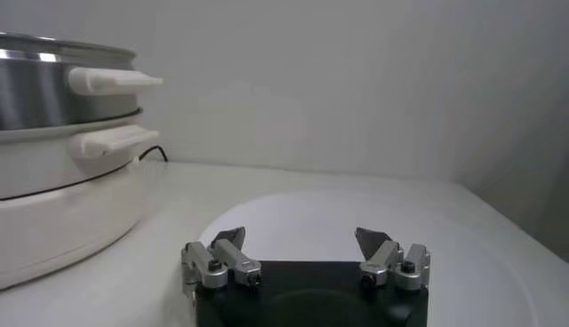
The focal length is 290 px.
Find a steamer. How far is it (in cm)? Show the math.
Position in the image: (62, 170)
Edge pixels: (83, 43), (83, 259)
Size in the image = 259 − 43 = 216 px
Real size ≈ 21.7 cm
Distance from the camera = focal length × real size / size in the image = 290 × 21.7 / 216 = 29.1 cm
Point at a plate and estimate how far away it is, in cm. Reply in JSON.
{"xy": [498, 267], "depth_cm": 28.7}
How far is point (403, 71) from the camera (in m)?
0.556
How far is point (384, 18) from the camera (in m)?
0.532
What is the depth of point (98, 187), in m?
0.308
